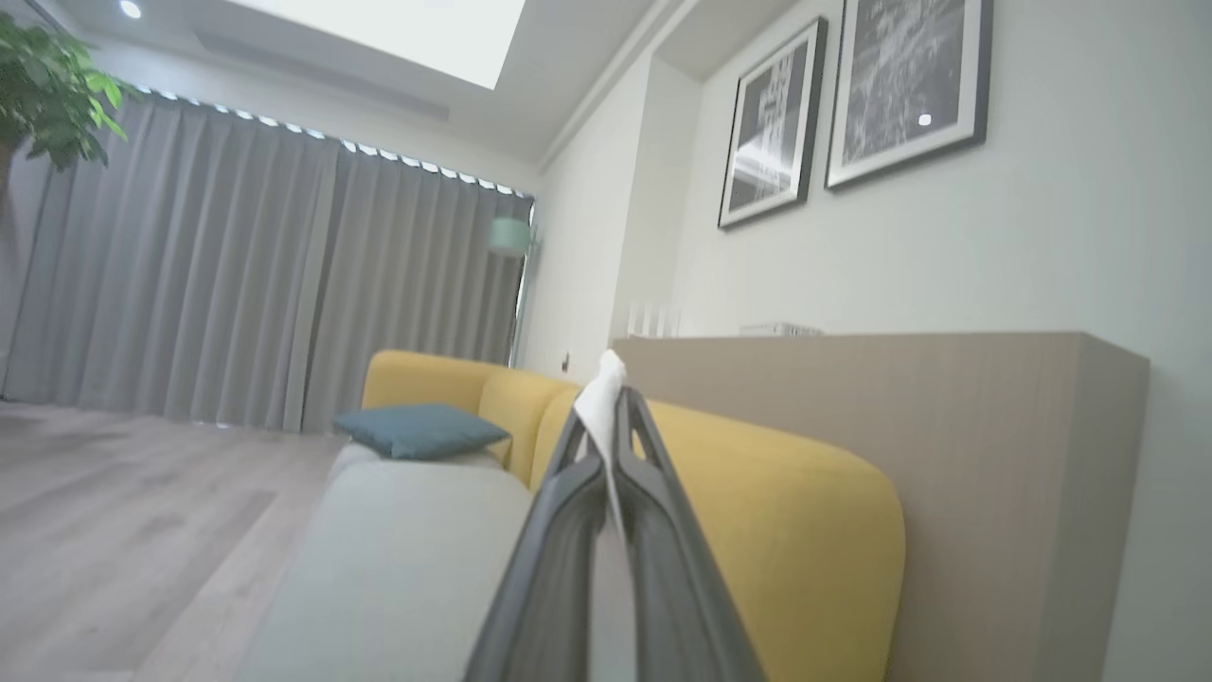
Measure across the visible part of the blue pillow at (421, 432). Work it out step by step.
Actual span ≈ 51.3 cm
Opposite edges: (351, 436), (499, 428)
Span in the image = √((499 - 351)² + (436 - 428)²) = 148 px
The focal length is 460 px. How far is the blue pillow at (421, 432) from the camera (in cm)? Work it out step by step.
Depth = focal length × actual span / span in the image = 460 × 51.3 / 148 = 159.4 cm
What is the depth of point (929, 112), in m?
1.049
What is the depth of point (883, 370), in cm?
82.8
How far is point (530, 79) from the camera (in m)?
2.704
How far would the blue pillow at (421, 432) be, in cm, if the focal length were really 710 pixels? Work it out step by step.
Depth = focal length × actual span / span in the image = 710 × 51.3 / 148 = 246.1 cm
